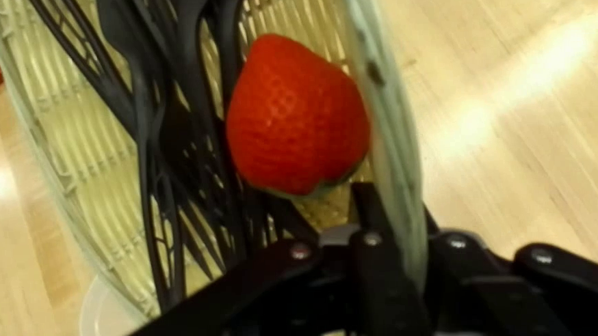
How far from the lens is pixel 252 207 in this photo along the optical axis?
0.193 metres

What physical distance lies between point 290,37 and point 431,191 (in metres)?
0.223

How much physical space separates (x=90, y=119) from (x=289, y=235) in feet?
0.335

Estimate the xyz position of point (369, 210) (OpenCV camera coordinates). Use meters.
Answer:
(0.021, 0.012, 0.145)

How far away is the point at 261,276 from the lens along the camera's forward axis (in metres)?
0.108

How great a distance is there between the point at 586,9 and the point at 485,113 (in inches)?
4.41

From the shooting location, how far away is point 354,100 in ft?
0.523

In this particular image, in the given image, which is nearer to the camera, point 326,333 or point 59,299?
point 326,333

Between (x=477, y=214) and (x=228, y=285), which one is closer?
(x=228, y=285)

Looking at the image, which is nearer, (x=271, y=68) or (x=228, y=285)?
(x=228, y=285)

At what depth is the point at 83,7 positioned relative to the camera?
0.203 meters

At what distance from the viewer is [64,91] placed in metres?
0.216

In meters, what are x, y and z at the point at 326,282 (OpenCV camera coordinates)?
(0.007, 0.027, 0.119)

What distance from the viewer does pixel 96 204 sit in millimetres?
219

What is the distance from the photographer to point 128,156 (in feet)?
0.735

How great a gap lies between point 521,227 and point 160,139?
27.1cm

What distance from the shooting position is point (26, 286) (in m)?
0.409

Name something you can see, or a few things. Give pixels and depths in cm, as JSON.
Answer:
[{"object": "strawberry", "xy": [297, 115], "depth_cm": 15.2}]
